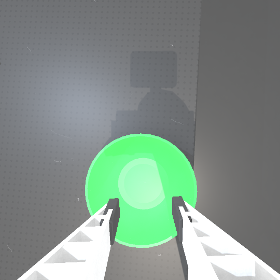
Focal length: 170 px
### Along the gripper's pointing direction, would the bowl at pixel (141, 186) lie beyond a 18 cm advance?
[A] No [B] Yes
A

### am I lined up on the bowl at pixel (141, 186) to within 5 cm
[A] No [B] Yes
B

